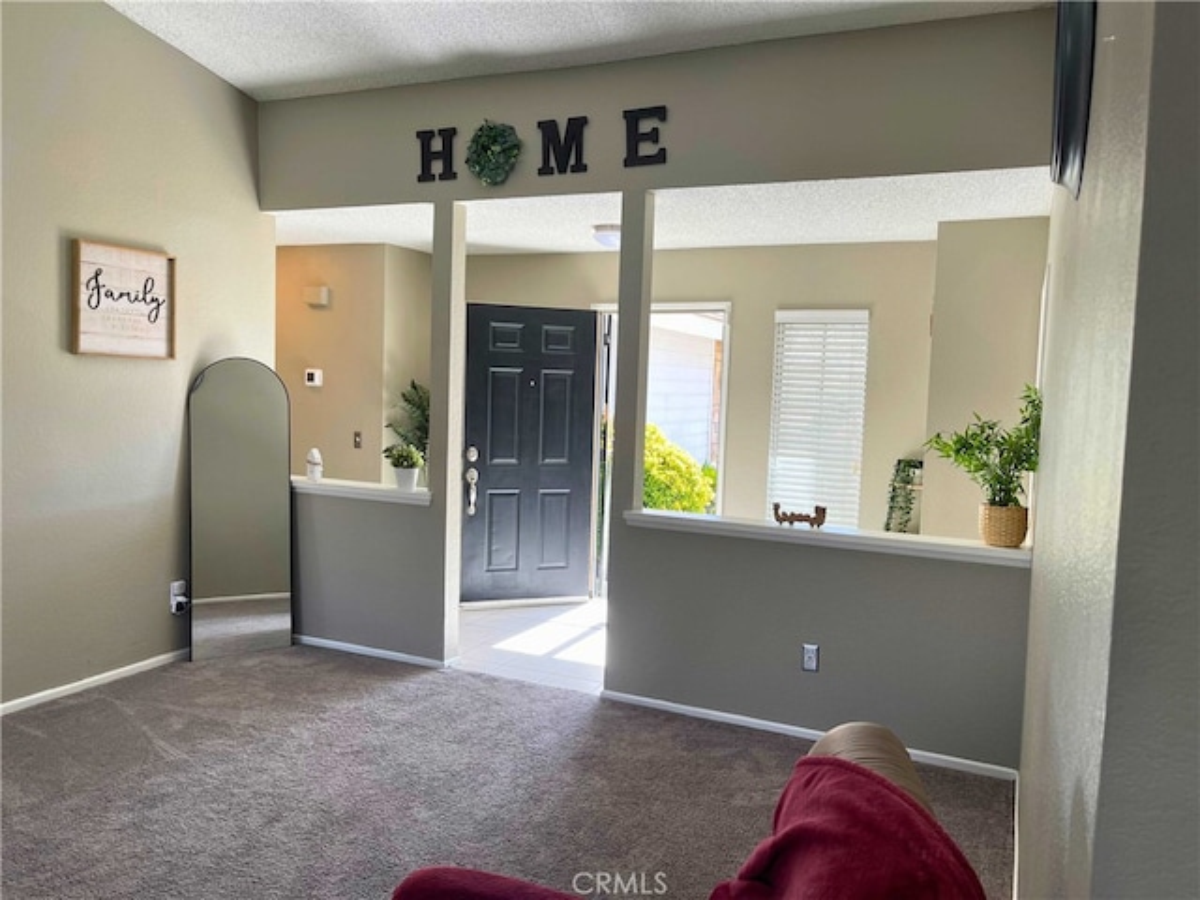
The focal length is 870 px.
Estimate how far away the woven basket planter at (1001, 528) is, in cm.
338.5
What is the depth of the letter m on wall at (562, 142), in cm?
408.2
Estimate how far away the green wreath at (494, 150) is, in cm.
418.8
